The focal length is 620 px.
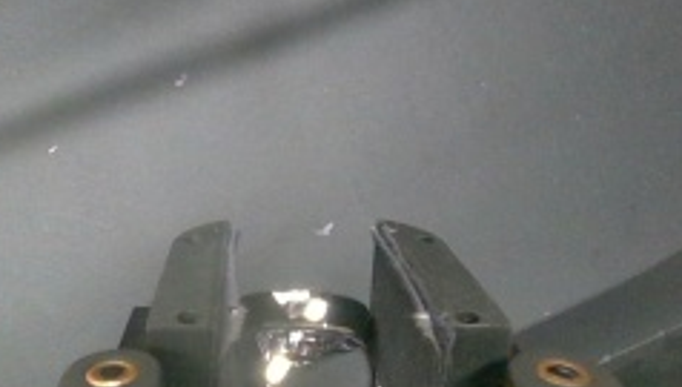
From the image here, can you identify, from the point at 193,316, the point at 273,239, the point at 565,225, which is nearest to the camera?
the point at 193,316

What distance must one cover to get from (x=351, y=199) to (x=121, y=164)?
54 mm

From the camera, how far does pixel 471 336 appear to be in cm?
7.8

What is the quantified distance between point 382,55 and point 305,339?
76 millimetres

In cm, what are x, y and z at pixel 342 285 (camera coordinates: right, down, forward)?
(0.0, 2.2, 14.7)

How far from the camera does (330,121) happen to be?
0.151 m

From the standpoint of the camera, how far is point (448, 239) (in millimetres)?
156

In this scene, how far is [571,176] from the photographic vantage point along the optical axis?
16.8cm

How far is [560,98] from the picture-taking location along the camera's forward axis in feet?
0.558

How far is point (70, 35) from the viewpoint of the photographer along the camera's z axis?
136mm

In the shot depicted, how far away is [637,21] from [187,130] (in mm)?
122

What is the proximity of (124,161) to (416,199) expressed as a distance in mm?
70

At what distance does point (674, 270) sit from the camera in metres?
0.174

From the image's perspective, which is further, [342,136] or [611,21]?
[611,21]

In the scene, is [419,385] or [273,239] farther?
[273,239]

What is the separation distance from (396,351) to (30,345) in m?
0.082

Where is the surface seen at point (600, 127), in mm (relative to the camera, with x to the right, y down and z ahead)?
(65, -16, 172)

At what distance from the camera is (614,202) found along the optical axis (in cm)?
17.1

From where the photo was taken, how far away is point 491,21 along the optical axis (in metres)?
0.167

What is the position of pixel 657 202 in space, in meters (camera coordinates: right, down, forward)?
(0.080, 0.003, 0.175)

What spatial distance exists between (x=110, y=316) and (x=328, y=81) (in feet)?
0.245

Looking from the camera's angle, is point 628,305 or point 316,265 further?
point 628,305

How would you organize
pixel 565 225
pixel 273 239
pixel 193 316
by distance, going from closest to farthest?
pixel 193 316, pixel 273 239, pixel 565 225
